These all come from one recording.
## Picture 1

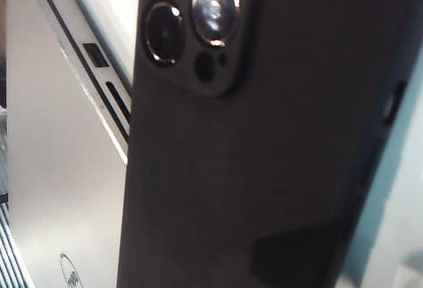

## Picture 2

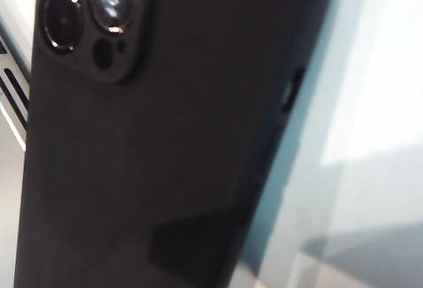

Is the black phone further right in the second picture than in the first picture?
no
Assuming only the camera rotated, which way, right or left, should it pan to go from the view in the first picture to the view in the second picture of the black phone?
right
